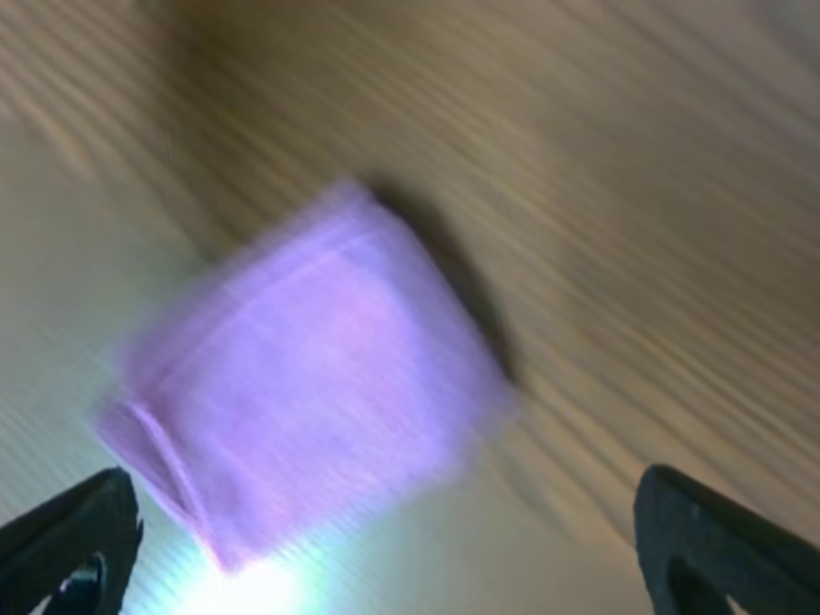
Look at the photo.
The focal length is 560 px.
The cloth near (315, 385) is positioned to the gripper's left.
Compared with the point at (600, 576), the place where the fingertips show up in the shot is higher.
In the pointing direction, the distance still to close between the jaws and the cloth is 4 inches.
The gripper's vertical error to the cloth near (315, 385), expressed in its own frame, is 2 inches down.
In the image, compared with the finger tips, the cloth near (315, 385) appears higher.
